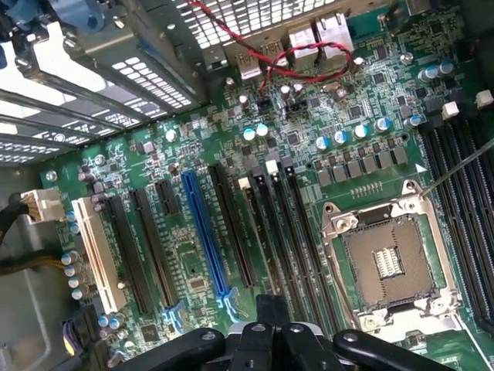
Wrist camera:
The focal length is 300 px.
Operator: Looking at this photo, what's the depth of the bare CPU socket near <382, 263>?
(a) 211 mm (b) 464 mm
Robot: a
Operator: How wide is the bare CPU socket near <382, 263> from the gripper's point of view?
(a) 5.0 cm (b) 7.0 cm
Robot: a
